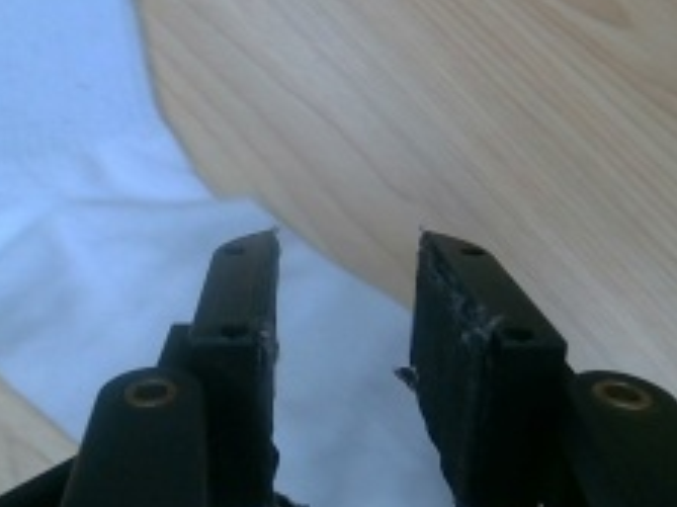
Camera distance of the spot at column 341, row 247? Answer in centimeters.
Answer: The camera's distance to the spot at column 341, row 247 comes out to 19.4 cm.
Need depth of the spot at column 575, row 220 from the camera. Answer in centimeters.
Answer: From where the picture was taken, the spot at column 575, row 220 is about 20.4 cm away.
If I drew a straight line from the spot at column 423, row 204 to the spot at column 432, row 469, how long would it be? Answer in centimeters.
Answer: From the spot at column 423, row 204 to the spot at column 432, row 469 it is 7.5 cm.
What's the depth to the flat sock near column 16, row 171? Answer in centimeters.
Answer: The flat sock near column 16, row 171 appears at a camera distance of 18.7 cm.
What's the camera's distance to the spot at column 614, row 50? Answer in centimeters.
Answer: Along the camera's viewing axis, the spot at column 614, row 50 is 21.9 cm out.
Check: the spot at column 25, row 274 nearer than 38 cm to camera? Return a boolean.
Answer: True
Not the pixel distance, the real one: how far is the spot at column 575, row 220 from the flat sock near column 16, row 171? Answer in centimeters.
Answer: Straight-line distance, the spot at column 575, row 220 to the flat sock near column 16, row 171: 16.7 cm.
